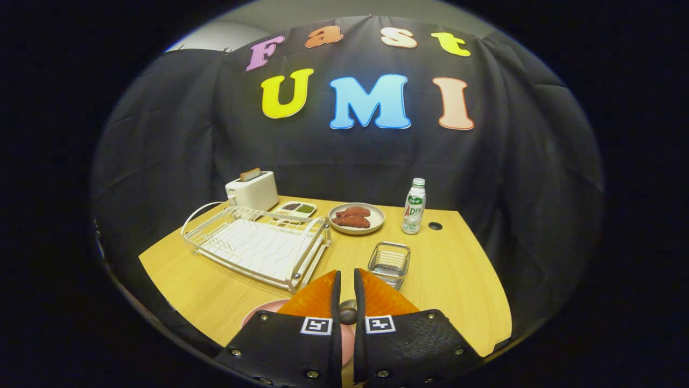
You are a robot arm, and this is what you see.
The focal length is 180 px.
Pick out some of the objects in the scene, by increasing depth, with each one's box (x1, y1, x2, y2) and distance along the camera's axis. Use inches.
- white dish rack: [180, 202, 331, 294]; 17.5 in
- white bottle: [402, 178, 426, 234]; 19.9 in
- orange letter: [432, 78, 474, 130]; 22.5 in
- blue letter: [330, 74, 411, 129]; 23.7 in
- white toaster: [225, 171, 279, 211]; 25.3 in
- white bowl: [328, 203, 385, 235]; 25.5 in
- yellow letter: [261, 68, 314, 119]; 28.3 in

